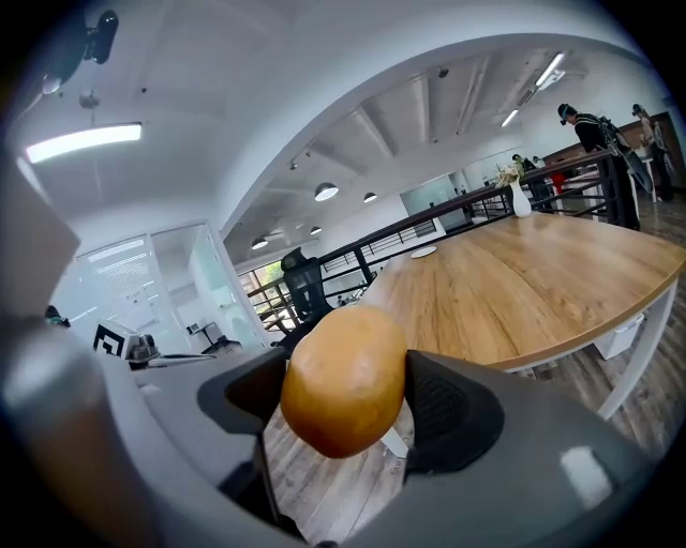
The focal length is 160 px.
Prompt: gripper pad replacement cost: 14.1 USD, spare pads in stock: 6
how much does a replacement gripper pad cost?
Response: A replacement gripper pad costs 14.1 USD.

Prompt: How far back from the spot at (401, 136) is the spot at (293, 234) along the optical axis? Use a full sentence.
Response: Along the optical axis, the spot at (293, 234) is offset behind the spot at (401, 136) by 1.88 m.

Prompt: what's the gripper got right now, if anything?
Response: It's holding a rounded orange-yellow object that looks like a fruit.

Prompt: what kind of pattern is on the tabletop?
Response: Light brown wood grain

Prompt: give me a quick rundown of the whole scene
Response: This is a bright indoor space with white walls, ceiling lights and a wood-look floor, seen through a fisheye lens. A gripper is in the foreground near a wooden-topped table with a white vase and a white plate on it. Behind the table there's a dark railing, and a few people are standing on the right.

